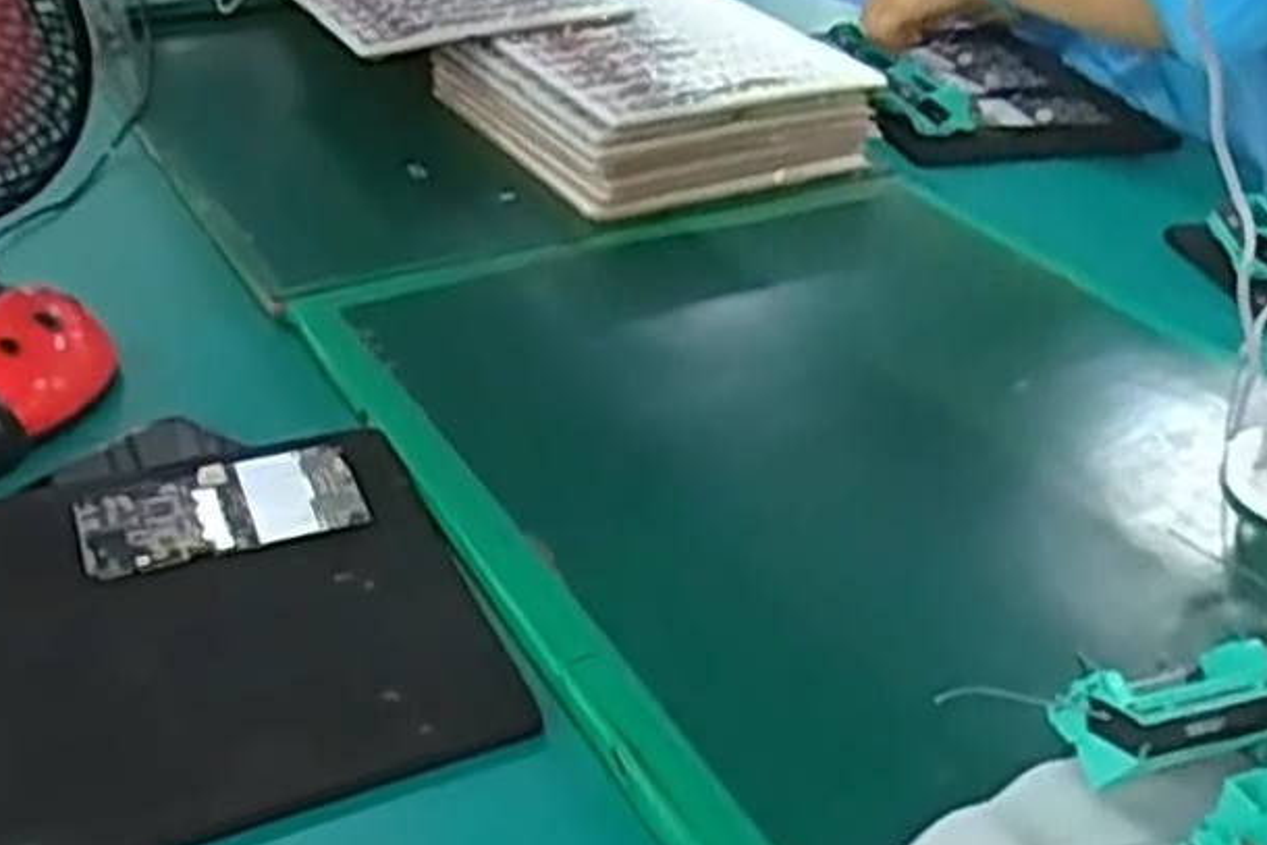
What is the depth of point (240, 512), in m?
0.70
